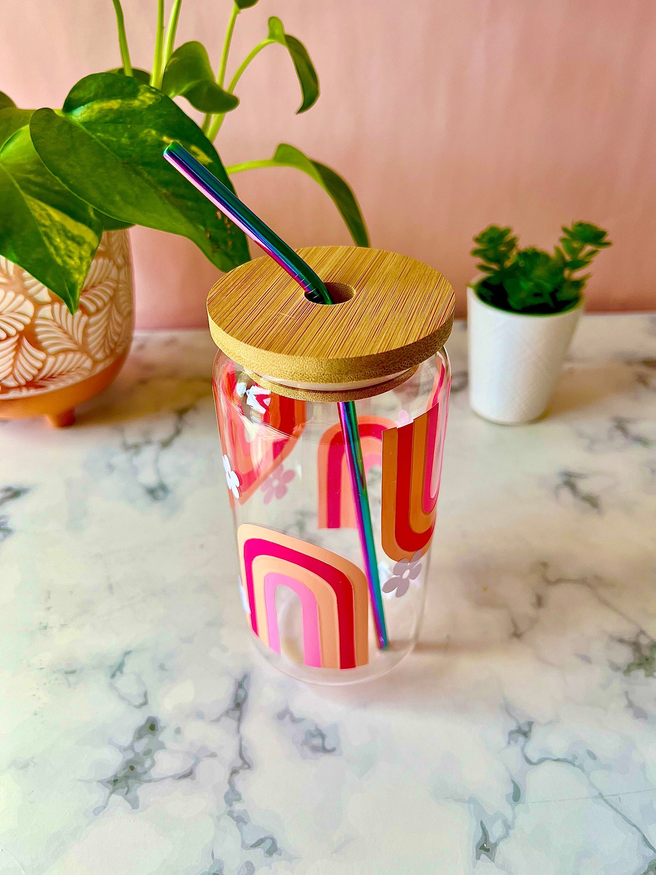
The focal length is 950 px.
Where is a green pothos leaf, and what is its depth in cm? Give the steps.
Position in the image: (135, 162)
Endpoints: (65, 102), (249, 254)
Span in the image = √((249 - 65)² + (254 - 102)²) = 239 px
Physical span ≈ 8.0 cm
Depth = focal length · physical span / span in the image = 950 · 8.0 / 239 = 31.8 cm
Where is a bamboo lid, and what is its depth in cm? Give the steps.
Position in the image: (337, 332)
Endpoints: (211, 323), (452, 311)
Span in the image = √((452 - 211)² + (323 - 311)²) = 241 px
Physical span ≈ 7.5 cm
Depth = focal length · physical span / span in the image = 950 · 7.5 / 241 = 29.6 cm
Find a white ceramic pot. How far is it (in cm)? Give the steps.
Position in the image: (514, 359)
Endpoints: (499, 421), (525, 314)
Span in the image = √((525 - 499)² + (421 - 314)²) = 110 px
Physical span ≈ 5.5 cm
Depth = focal length · physical span / span in the image = 950 · 5.5 / 110 = 47.5 cm
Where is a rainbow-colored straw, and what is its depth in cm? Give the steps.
Position in the image: (318, 297)
Endpoints: (178, 143), (384, 647)
Span in the image = √((384 - 178)² + (647 - 143)²) = 544 px
Physical span ≈ 16.8 cm
Depth = focal length · physical span / span in the image = 950 · 16.8 / 544 = 29.3 cm
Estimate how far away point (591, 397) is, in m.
0.522
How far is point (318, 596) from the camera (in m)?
0.343
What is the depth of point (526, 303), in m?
0.460
